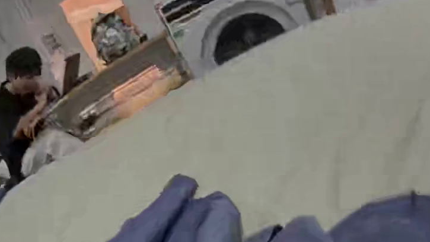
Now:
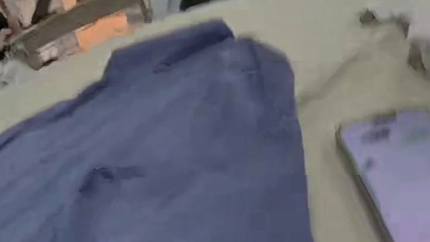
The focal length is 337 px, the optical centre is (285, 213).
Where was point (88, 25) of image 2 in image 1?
[124, 84]
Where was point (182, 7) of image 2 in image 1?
[218, 56]
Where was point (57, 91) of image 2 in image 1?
[110, 186]
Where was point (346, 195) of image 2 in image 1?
out of view
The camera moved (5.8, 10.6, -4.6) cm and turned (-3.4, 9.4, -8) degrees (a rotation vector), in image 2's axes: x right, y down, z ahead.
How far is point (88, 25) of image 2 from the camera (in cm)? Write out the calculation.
Same point in image 1: (124, 84)
Lens distortion: too large to triangulate
Depth ≈ 142.6 cm
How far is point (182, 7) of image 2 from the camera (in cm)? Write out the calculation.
Same point in image 1: (218, 56)
Lens distortion: too large to triangulate
Depth ≈ 135.0 cm
